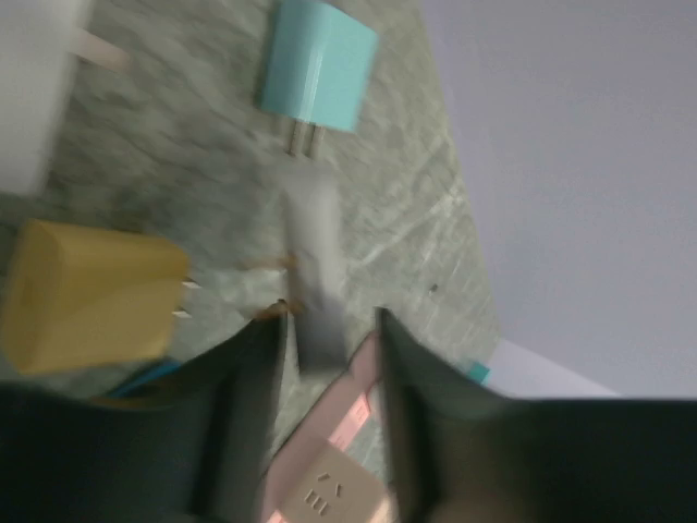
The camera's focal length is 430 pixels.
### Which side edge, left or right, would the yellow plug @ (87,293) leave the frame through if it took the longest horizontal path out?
Right.

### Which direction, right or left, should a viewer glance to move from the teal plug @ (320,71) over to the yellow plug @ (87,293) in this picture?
Left.

